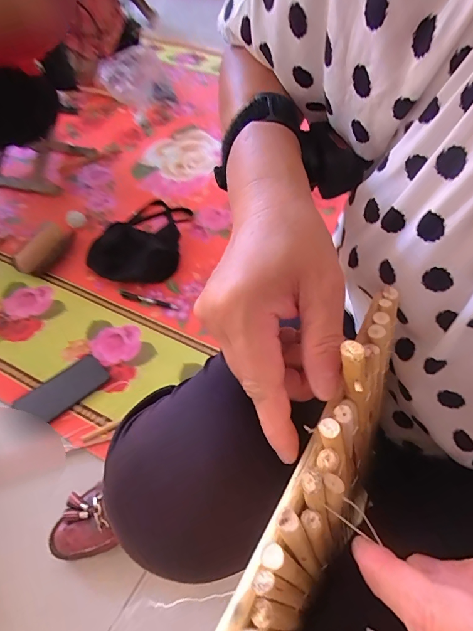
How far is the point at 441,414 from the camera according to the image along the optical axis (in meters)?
0.255

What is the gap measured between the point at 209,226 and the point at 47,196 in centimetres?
46.0

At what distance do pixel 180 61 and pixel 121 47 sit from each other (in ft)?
1.041

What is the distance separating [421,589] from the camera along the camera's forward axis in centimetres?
12.9

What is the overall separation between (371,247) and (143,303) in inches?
25.85

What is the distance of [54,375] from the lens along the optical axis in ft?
2.326

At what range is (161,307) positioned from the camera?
815 mm

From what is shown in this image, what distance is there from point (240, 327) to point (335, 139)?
0.186 m

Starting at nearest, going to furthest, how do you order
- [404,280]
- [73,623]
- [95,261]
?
[404,280] < [73,623] < [95,261]

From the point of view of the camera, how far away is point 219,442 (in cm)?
21.9

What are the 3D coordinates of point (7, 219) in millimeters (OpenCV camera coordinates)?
(-593, -250, 952)

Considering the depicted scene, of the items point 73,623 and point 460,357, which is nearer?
point 460,357

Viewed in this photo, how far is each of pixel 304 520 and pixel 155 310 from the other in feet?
2.251

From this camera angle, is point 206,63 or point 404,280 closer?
point 404,280

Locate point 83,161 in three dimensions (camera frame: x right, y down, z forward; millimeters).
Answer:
(-474, -476, 1134)

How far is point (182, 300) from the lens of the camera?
841mm

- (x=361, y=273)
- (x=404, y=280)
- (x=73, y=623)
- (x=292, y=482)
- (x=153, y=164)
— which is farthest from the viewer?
(x=153, y=164)

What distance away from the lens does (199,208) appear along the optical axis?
1.038 metres

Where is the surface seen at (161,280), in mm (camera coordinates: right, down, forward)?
(-176, -83, 862)

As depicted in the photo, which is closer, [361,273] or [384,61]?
[384,61]

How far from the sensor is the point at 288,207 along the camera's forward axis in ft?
0.636

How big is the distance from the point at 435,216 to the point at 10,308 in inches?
33.28

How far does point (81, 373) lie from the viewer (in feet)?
2.338
